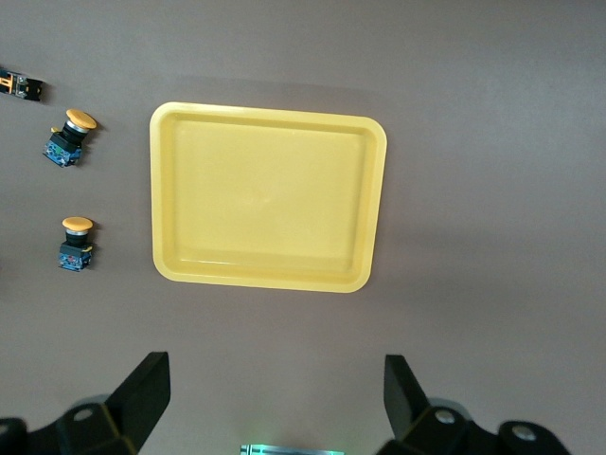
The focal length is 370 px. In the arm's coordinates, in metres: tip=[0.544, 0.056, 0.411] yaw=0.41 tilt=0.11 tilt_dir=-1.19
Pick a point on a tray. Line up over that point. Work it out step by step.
Tray: at (266, 194)
Where the gripper would land: (296, 208)
Gap right in the image ≈ -0.046 m
Gap up in the image ≈ 0.022 m
Image right, in the arm's axes = (cos(yaw), sin(yaw)) = (cos(0.41), sin(0.41)) = (0.917, 0.399)
Image up, in the arm's axes = (-sin(yaw), cos(yaw)) = (-0.399, 0.917)
Move = gap right × image right + gap up × image up = -0.046 × (0.917, 0.399) + 0.022 × (-0.399, 0.917) = (-0.051, 0.002) m
Goal = tip + move = (0.544, 0.056) + (-0.051, 0.002) = (0.493, 0.058) m
Length of the move = √((-0.051)² + 0.002²) = 0.051 m
Lined up before the move (within 0.02 m)? 0.051 ≥ 0.02, so no
